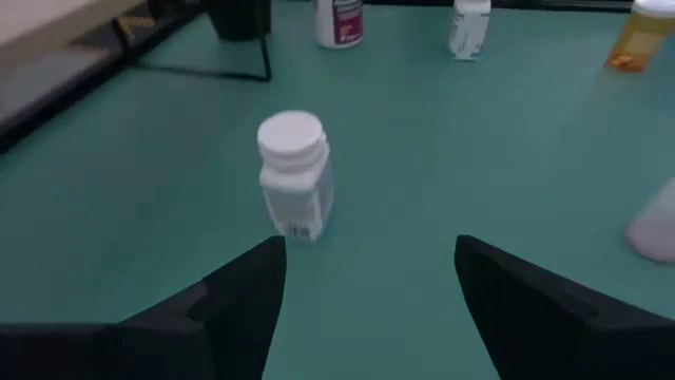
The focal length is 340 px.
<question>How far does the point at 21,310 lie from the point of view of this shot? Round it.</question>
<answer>22 centimetres</answer>
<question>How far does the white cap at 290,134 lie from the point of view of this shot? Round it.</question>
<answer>20 centimetres</answer>
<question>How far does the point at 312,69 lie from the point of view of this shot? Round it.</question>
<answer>42 centimetres</answer>
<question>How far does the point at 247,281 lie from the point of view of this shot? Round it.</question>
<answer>7 centimetres</answer>
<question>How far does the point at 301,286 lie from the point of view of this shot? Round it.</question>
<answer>23 centimetres</answer>
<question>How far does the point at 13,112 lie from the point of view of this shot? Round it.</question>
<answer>36 centimetres</answer>
